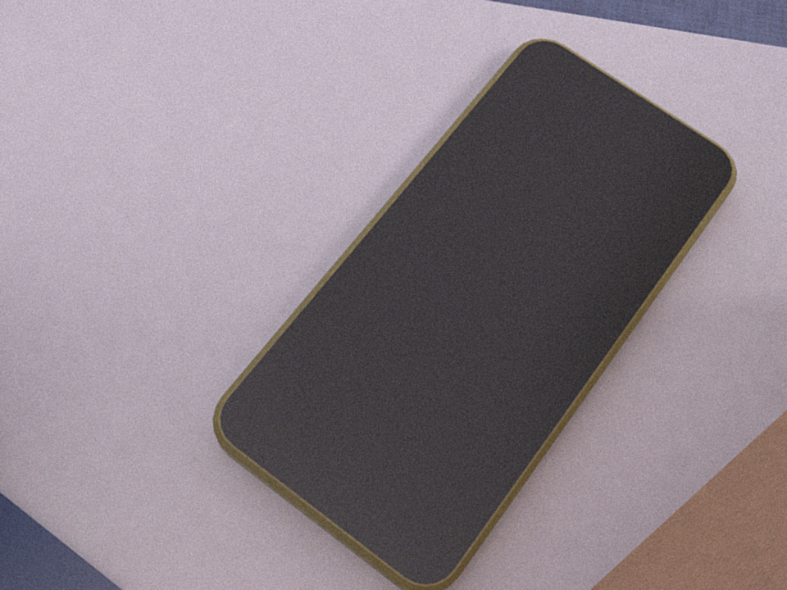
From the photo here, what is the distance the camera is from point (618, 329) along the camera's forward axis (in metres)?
0.284

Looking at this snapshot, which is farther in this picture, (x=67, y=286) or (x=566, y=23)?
(x=566, y=23)

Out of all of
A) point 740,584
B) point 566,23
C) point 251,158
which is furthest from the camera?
point 566,23

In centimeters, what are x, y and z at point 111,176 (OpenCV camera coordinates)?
(-7.8, -3.3, 30.2)

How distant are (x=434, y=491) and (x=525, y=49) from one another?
131 millimetres

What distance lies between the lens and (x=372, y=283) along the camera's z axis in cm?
28.5

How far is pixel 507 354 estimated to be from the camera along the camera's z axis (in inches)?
11.04

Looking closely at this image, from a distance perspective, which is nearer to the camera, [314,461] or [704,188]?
[314,461]

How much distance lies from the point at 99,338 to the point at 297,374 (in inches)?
2.13

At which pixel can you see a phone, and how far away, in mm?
[475, 314], 284 mm

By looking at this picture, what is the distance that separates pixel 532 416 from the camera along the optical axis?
27.5 cm

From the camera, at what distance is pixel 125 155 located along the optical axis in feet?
0.999

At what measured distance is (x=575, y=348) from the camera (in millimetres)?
282

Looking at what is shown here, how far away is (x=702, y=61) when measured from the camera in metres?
0.326

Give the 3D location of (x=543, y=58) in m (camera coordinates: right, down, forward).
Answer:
(0.043, -0.068, 0.314)

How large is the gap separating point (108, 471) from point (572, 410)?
118mm

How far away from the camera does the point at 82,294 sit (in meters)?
0.289

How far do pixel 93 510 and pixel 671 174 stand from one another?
17.7 cm
